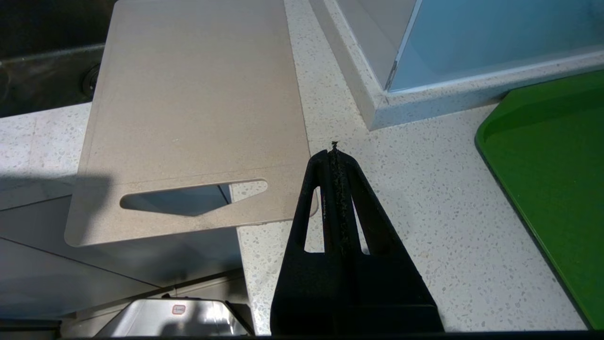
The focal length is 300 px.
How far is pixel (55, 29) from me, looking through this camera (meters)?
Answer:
0.659 meters
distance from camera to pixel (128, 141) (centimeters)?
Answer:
34.2 centimeters
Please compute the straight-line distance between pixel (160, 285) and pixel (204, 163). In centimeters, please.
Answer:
80.4 centimeters
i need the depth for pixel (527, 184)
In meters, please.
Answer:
0.333 meters
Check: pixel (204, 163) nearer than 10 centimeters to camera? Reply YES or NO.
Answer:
NO
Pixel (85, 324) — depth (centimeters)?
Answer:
101.0 centimeters
